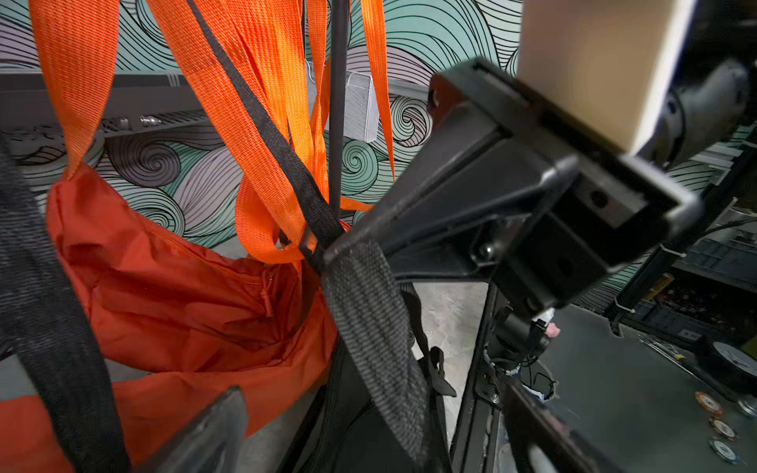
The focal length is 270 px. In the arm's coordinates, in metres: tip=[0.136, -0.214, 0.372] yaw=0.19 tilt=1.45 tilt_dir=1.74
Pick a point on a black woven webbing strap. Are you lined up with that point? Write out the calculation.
Black woven webbing strap: at (75, 409)
Where the gripper would land if lowered vertically: (373, 391)
Gap right in the picture ≈ -0.150 m
Gap up in the picture ≈ 0.019 m, ignoring height (the point only appears below the landing spot because of the viewpoint)
Picture right, in the arm's axes = (cos(yaw), sin(yaw)) = (cos(0.19), sin(0.19)) = (0.982, 0.189)
Picture up, in the arm's axes = (-sin(yaw), cos(yaw)) = (-0.189, 0.982)
Move = gap right * picture right + gap up * picture up = -0.150 * (0.982, 0.189) + 0.019 * (-0.189, 0.982) = (-0.151, -0.010) m
Goal = tip + move = (0.136, -0.214) + (-0.151, -0.010) = (-0.015, -0.224) m
Length of the move = sqrt((-0.151)^2 + (-0.010)^2) = 0.151 m
Lined up (within 0.02 m)? 0.151 >= 0.02, so no
